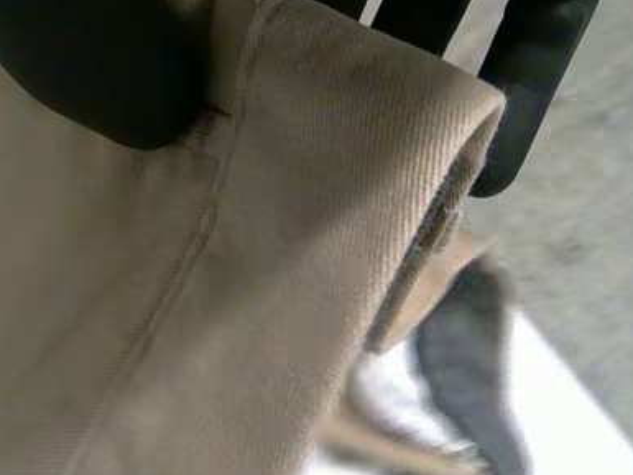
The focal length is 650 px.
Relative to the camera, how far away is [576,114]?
23.11 inches

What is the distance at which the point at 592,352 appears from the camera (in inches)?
24.23

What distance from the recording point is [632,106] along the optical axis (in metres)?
0.57

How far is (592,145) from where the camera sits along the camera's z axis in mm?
587

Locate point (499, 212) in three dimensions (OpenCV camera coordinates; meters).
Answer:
(0.174, -0.024, 0.629)

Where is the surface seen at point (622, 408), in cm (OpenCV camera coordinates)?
(27.4, 15.2, 61.2)

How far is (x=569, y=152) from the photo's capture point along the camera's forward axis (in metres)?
0.59

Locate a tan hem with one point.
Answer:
[254, 276]

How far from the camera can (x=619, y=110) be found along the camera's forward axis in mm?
573

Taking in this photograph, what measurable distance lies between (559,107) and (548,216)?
3.94 inches

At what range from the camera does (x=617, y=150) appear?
579 millimetres

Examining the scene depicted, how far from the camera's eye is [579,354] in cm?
61.9
